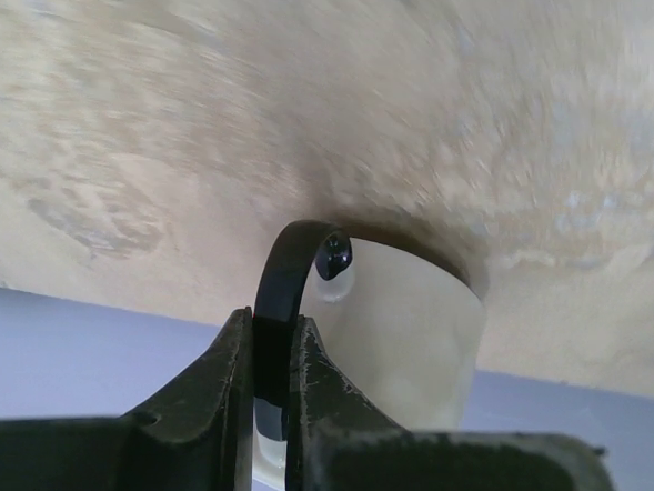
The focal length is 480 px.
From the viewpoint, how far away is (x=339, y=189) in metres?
0.174

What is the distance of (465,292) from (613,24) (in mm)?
87

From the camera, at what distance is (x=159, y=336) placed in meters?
0.372

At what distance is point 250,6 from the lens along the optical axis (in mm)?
123

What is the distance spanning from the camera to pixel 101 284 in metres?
0.296

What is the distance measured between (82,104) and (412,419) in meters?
0.155

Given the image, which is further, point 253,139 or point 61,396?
point 61,396

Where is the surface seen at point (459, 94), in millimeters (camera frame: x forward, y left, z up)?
(131, -36, 41)

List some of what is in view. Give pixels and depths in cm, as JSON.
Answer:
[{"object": "black loop handle", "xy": [278, 267], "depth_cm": 13.3}, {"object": "mug", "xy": [402, 331], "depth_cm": 15.2}]

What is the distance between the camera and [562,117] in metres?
0.130

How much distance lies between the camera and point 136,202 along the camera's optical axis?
21.0cm

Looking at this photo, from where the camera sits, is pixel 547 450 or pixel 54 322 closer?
pixel 547 450

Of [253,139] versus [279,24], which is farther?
[253,139]

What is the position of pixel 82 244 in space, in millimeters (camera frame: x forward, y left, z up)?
(257, 136, 0)

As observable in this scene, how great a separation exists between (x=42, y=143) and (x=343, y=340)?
14.8 cm

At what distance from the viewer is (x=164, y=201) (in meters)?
0.205

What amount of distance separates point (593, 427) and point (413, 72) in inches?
10.60

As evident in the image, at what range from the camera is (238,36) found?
0.429ft
